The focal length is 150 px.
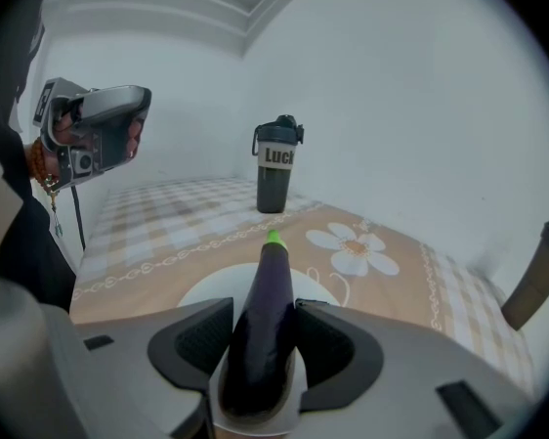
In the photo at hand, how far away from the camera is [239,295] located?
0.436 feet

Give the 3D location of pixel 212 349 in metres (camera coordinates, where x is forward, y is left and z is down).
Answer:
(0.066, 0.037, 0.079)

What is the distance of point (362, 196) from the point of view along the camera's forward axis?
414 mm

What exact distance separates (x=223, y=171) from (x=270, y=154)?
538 mm

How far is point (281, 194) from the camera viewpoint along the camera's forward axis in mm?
334

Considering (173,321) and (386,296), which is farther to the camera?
(386,296)

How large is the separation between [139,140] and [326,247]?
12.67 inches

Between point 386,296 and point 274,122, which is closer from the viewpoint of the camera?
point 386,296

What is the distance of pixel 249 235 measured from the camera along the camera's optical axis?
25.2cm

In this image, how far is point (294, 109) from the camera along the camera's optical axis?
0.490 m

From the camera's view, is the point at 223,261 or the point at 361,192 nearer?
the point at 223,261

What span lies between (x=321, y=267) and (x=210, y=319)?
167 millimetres

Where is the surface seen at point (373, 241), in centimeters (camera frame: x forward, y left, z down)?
(28.6, -21.4, 4.6)

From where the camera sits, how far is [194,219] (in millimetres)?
279

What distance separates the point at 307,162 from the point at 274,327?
52.4 cm

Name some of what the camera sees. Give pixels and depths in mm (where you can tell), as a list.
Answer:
- bottle (276, 164): 292 mm
- plate (207, 284): 135 mm
- eggplant (269, 274)

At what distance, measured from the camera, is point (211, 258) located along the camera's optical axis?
0.185 meters

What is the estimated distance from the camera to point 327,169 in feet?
1.542
